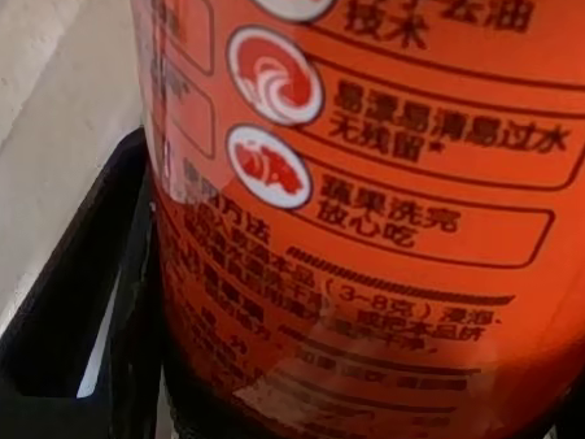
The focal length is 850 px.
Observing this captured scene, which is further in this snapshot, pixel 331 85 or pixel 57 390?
pixel 57 390

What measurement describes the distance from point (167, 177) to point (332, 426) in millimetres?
26

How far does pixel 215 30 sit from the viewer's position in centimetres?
5.3

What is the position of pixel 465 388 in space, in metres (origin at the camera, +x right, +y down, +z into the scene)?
(0.014, 0.014, 0.069)

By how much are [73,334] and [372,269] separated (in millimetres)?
35

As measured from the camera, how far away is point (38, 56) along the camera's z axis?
50.0 centimetres

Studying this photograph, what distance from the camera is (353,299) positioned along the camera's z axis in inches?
2.45

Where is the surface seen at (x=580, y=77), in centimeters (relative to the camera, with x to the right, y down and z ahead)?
(1.6, -0.8, 4.7)

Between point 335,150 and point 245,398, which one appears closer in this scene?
point 335,150

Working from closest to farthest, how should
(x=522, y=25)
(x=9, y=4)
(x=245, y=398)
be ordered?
(x=522, y=25), (x=245, y=398), (x=9, y=4)

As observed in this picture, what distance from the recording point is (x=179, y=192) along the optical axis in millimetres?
68

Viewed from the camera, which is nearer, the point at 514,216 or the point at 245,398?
the point at 514,216

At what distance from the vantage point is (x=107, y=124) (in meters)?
0.450

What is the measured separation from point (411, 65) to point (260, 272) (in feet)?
0.076

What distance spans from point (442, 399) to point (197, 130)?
0.030 metres

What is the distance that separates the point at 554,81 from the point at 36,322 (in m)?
0.053

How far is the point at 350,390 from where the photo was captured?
7.0 centimetres

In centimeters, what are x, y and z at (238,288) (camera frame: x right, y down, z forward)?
(-0.4, 0.5, 6.8)

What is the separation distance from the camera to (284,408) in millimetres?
74

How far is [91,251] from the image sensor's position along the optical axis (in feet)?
0.287

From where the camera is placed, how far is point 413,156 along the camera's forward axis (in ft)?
0.171

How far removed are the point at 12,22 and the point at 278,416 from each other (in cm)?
45.7

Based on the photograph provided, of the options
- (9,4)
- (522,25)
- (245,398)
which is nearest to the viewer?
(522,25)
